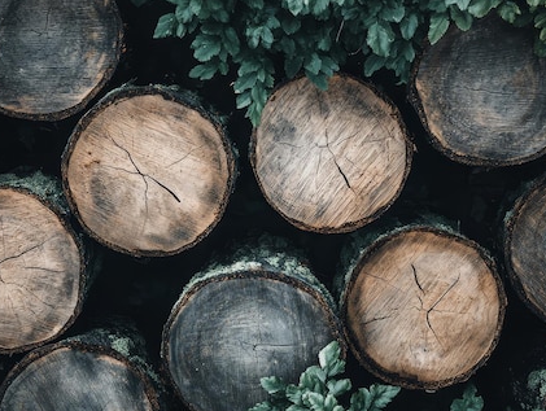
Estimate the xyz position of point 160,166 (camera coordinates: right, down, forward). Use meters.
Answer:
(-0.40, -0.14, 2.50)

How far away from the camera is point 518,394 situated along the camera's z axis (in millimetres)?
2897

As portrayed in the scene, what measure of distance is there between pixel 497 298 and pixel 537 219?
12.8 inches

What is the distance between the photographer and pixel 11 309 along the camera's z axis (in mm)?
2563

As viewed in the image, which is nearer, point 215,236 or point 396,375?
point 396,375

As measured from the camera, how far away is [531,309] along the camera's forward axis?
265 cm

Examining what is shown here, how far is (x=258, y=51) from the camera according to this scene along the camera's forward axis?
2479 millimetres

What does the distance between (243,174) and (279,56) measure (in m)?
0.67

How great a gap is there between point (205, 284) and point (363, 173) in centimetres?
69

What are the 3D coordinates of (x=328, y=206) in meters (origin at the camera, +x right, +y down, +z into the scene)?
(0.20, 0.00, 2.52)

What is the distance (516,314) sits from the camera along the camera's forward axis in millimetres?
3159

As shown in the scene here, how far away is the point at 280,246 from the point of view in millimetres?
2888

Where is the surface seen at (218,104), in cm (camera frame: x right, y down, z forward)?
(-24, -45, 311)

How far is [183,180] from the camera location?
2505mm

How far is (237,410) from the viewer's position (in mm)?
2619

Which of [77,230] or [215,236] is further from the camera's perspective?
[215,236]

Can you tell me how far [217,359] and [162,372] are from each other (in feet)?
0.76

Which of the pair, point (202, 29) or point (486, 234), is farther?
point (486, 234)

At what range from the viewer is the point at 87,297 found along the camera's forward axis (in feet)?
9.62

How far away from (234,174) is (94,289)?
3.29 feet

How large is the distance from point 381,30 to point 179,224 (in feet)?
3.19
